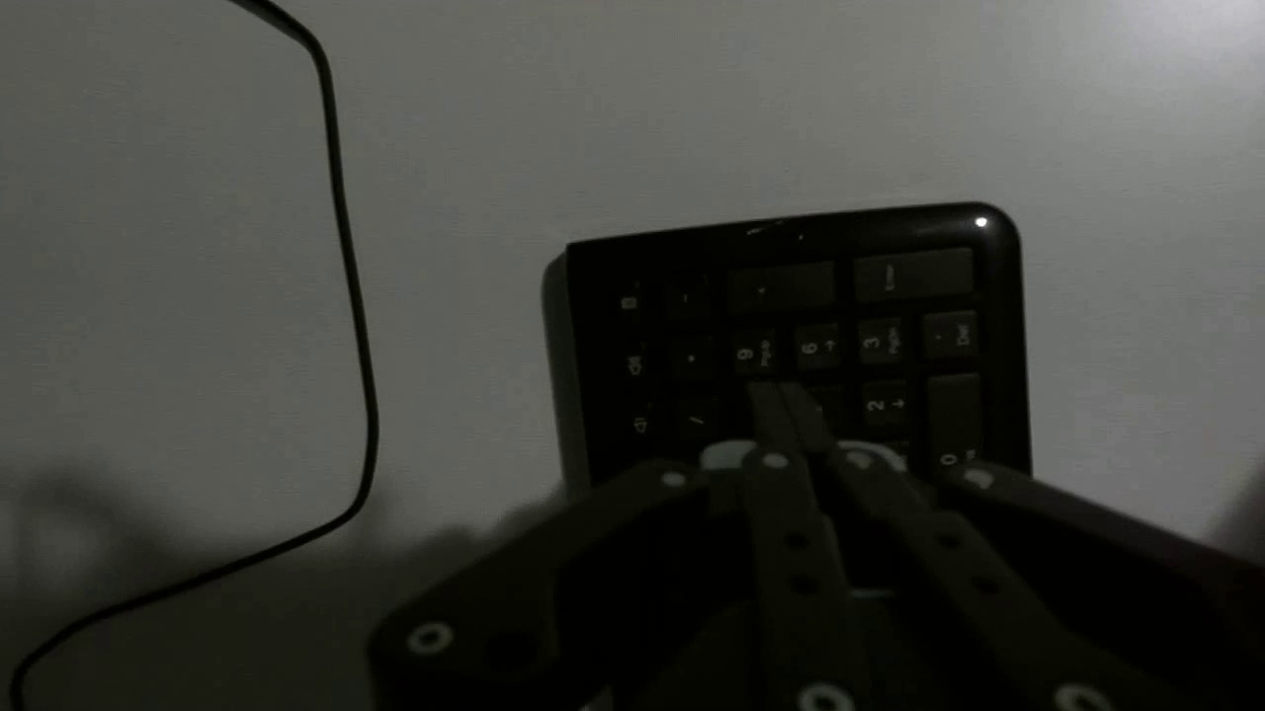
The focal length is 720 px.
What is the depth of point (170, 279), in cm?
27.3
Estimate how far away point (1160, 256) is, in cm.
22.3
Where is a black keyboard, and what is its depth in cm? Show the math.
Pixel: (858, 304)
Edge pixels: (573, 349), (1022, 336)
Apparent size = sqrt((1022 - 573)^2 + (349 - 336)^2) = 449 px
Real size: about 13.7 cm
Depth = focal length * real size / apparent size = 720 * 13.7 / 449 = 22.0 cm
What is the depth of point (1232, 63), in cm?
21.4
